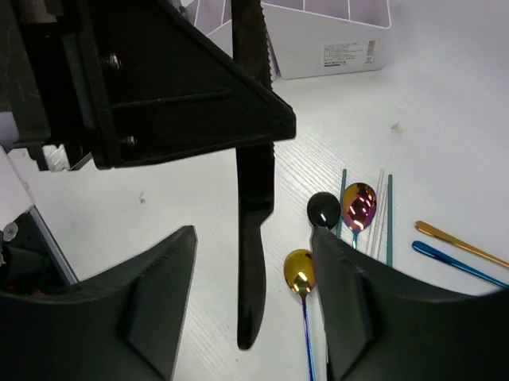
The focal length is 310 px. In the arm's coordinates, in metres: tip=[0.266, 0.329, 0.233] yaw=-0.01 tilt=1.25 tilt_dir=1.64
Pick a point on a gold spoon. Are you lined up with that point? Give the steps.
Gold spoon: at (299, 275)
Where the gripper would land if it went straight down: (300, 280)
Gap right in the picture ≈ -0.001 m
Gap up in the picture ≈ 0.005 m
Picture right, in the arm's axes = (cos(yaw), sin(yaw)) = (cos(-0.01), sin(-0.01)) = (1.000, -0.010)
Picture up, in the arm's axes = (-sin(yaw), cos(yaw)) = (0.010, 1.000)
Move = gap right × picture right + gap up × picture up = -0.001 × (1.000, -0.010) + 0.005 × (0.010, 1.000) = (-0.001, 0.005) m
Target = tip + move = (0.266, 0.329) + (-0.001, 0.005) = (0.265, 0.334) m
Length of the move = √((-0.001)² + 0.005²) = 0.005 m
Lined up (within 0.02 m)? 0.005 < 0.02, so yes
